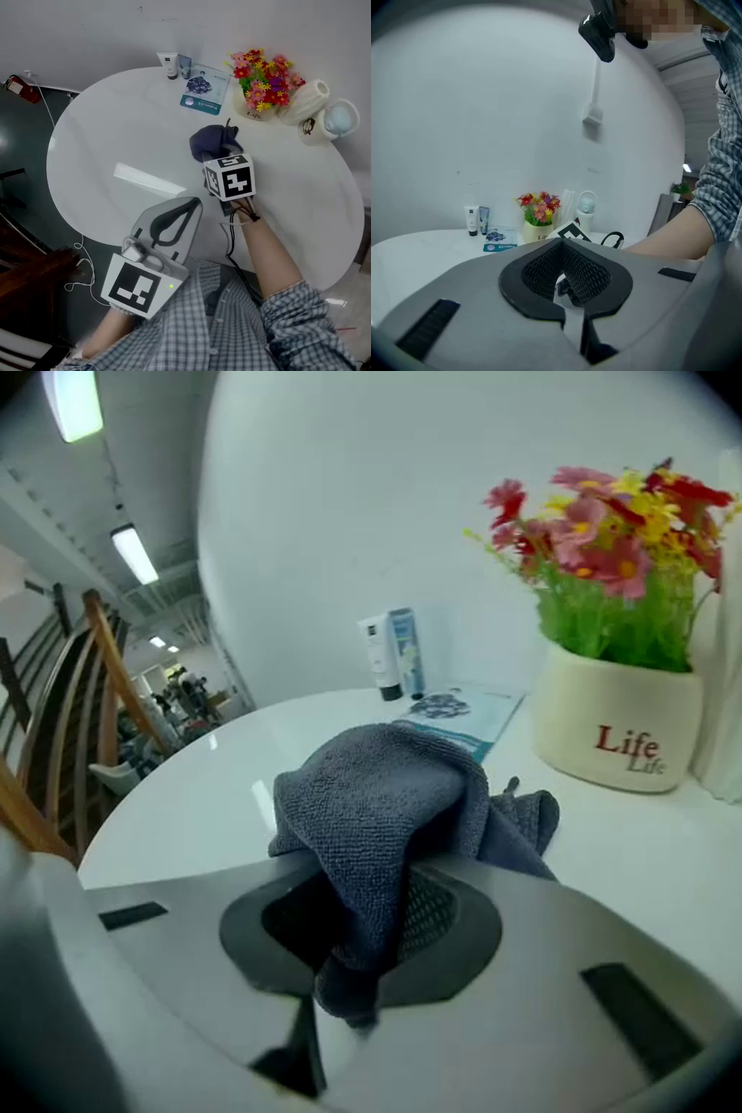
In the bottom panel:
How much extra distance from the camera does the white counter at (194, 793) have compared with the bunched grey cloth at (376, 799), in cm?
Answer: 17.0 cm.
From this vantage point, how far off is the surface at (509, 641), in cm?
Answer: 20.5 cm.
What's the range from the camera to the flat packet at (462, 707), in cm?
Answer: 22.6 cm.
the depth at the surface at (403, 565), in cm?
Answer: 24.9 cm.
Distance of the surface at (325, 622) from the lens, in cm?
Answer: 46.5 cm.
